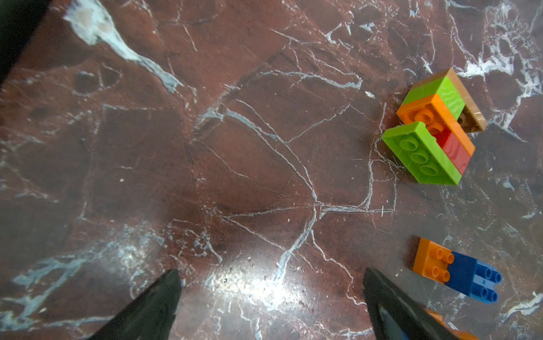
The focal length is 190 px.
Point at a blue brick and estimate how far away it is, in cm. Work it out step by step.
Location: (476, 278)
Opposite edges: (466, 295), (480, 261)
Size in pixels = √((480 - 466)² + (295 - 261)²) = 37 px
True size ≈ 3.2 cm
Distance from the camera = focal length · true size / size in pixels = 190 · 3.2 / 37 = 16.4 cm
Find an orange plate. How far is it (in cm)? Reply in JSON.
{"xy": [427, 110], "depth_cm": 15.9}
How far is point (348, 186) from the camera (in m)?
0.16
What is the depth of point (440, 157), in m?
0.15
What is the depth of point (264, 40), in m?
0.14
